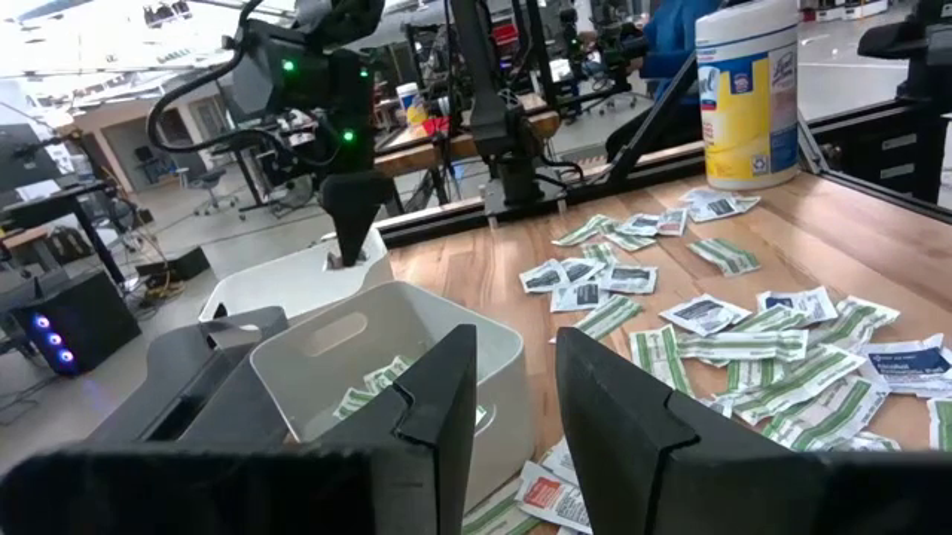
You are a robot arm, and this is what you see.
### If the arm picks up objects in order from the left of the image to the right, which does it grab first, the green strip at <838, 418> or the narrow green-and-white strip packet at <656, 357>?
The narrow green-and-white strip packet

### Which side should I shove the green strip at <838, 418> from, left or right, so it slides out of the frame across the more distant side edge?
Right

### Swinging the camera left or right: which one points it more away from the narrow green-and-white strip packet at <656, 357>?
Left

